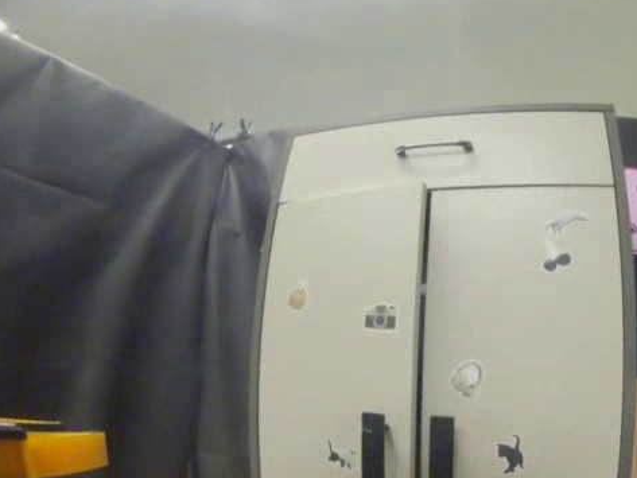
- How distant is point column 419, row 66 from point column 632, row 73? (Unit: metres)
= 1.181
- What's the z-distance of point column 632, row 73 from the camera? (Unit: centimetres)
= 179.8
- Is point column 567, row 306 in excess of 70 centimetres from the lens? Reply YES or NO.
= NO
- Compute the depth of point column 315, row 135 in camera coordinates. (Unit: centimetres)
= 74.3
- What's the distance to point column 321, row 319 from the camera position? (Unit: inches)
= 21.9
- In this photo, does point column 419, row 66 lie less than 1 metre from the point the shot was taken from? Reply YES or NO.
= NO
